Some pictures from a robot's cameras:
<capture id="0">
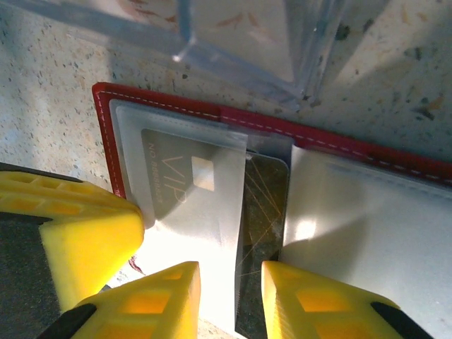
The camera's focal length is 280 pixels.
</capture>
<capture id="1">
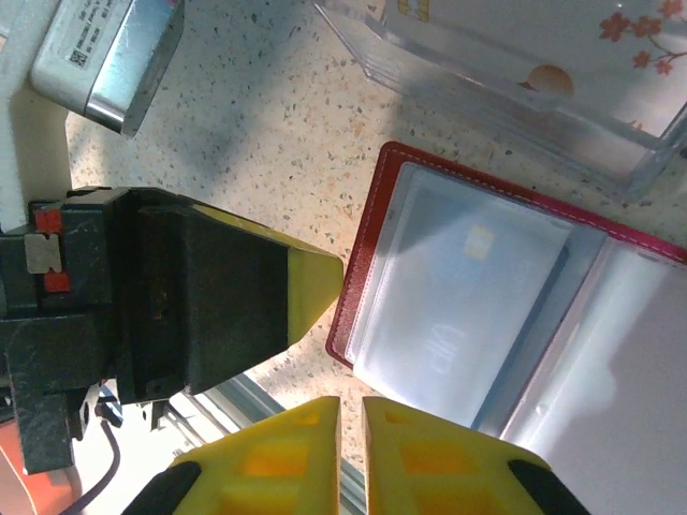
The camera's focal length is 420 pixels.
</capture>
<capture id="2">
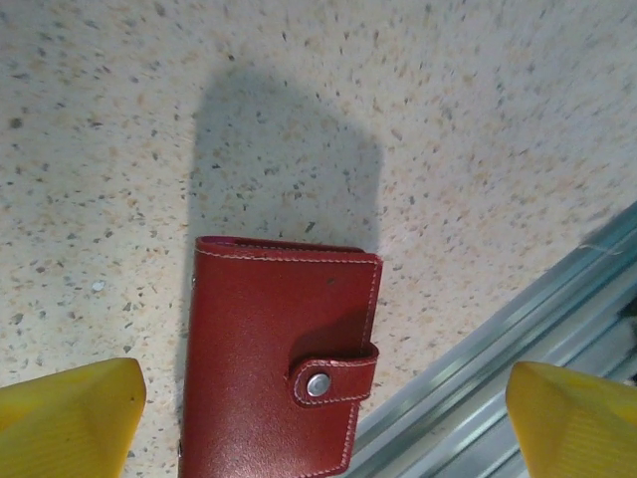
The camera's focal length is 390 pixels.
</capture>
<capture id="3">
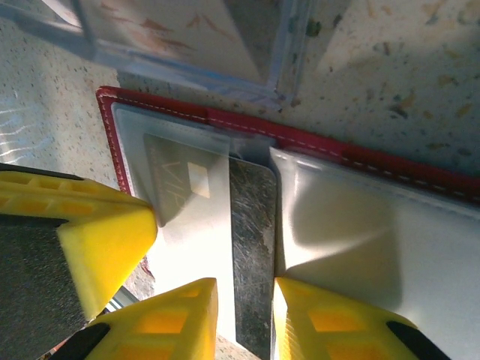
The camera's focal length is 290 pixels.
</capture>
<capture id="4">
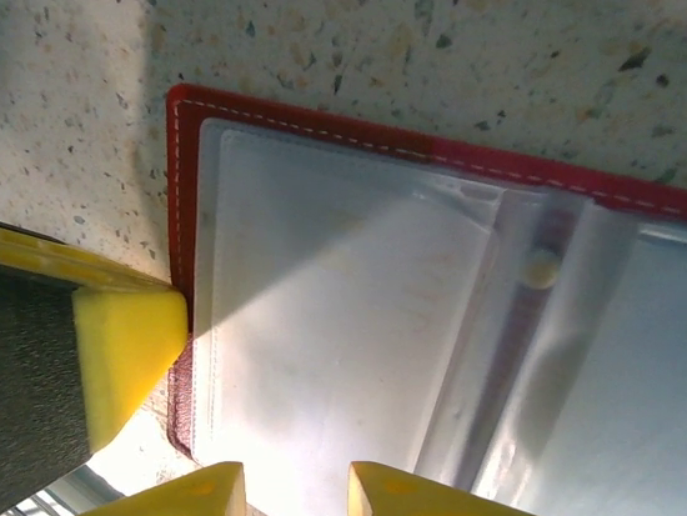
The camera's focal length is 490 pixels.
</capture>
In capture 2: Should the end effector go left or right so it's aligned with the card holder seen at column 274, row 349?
Hmm, left.
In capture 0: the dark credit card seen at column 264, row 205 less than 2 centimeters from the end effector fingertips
No
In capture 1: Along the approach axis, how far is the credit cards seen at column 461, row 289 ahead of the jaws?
Looks like 6.1 centimeters.
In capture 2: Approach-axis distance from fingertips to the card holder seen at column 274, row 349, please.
Roughly 4.5 centimeters ahead of the tips.
